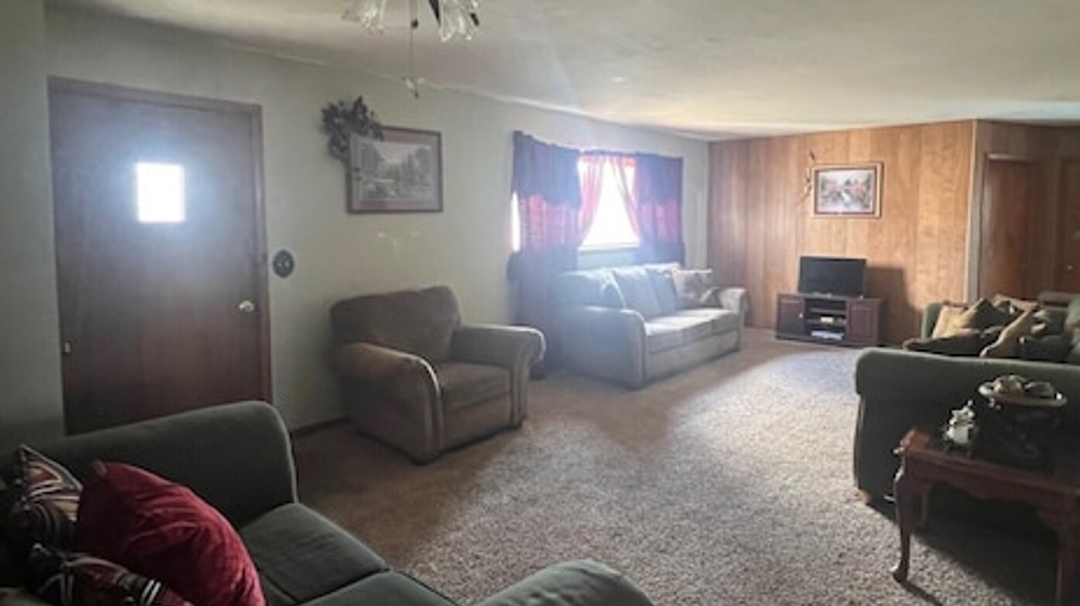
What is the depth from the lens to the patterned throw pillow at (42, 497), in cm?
130.9
